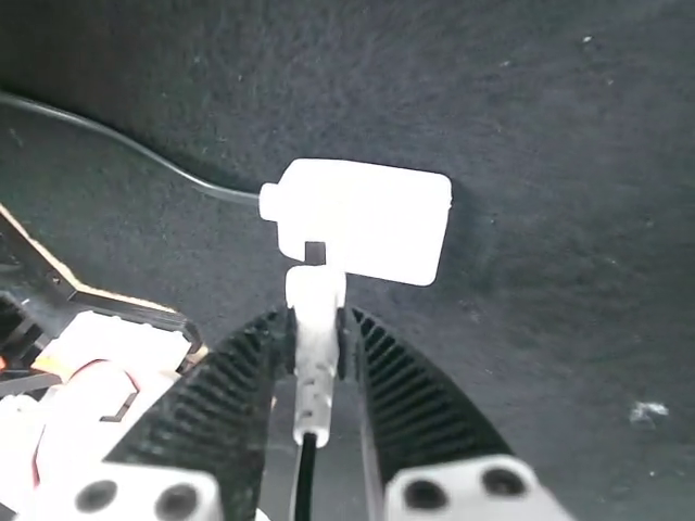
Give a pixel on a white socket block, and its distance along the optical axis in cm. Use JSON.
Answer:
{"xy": [363, 218], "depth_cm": 13.7}

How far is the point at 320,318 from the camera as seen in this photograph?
0.417ft

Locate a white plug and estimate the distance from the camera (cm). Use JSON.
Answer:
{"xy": [315, 295], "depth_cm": 12.8}

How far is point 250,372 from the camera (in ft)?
0.34

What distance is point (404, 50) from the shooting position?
12.4cm

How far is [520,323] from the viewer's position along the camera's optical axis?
171 millimetres

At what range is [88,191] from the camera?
0.581 feet

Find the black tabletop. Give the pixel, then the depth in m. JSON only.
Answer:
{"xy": [565, 131], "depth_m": 0.128}

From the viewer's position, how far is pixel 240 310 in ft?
0.66

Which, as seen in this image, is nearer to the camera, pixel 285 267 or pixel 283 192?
pixel 283 192

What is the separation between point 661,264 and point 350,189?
0.09 meters

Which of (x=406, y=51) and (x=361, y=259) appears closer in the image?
(x=406, y=51)

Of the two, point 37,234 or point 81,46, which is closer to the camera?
point 81,46

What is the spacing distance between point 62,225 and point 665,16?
7.95 inches

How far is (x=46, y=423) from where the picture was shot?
0.758 ft

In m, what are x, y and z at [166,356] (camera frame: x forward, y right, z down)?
(0.222, -0.078, 0.046)

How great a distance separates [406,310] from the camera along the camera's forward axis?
18.0cm

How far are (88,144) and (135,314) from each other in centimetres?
8.1

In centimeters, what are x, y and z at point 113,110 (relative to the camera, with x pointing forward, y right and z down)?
(15.4, -7.1, -4.5)

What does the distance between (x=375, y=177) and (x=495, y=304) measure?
6.4cm
